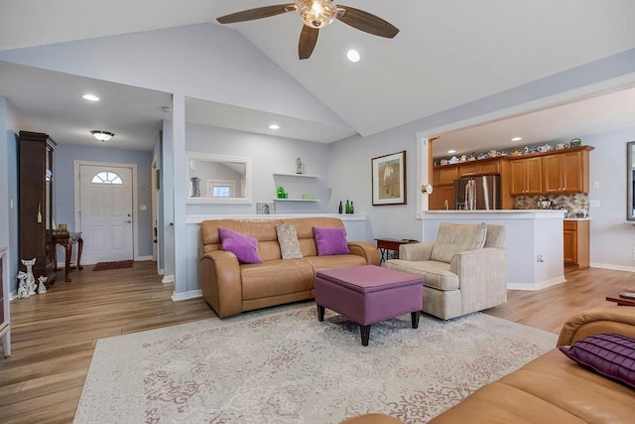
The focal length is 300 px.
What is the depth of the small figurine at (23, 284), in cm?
376.1
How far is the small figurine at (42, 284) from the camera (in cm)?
394.2
